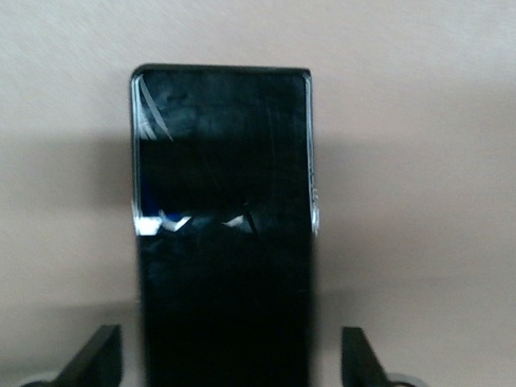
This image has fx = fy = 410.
Aligning the claw with the phone at pixel <226, 200> in the gripper frame takes 0 mm left and 58 mm up.
